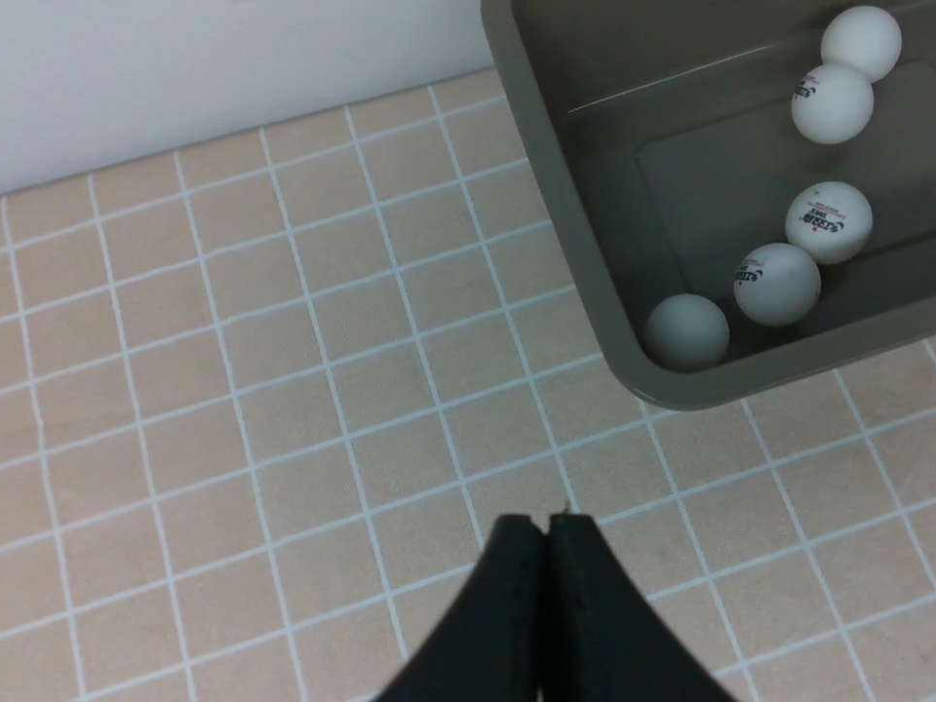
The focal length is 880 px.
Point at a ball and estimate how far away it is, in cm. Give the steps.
Location: (831, 103)
Edges: (792, 104), (873, 104)
Size in the image = 873 − 792 = 81 px
Actual size ≈ 3.9 cm
Distance from the camera = focal length × actual size / size in the image = 880 × 3.9 / 81 = 42.4 cm
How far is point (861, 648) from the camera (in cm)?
39.5
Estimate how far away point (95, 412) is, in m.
0.443
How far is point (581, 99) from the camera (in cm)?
48.1
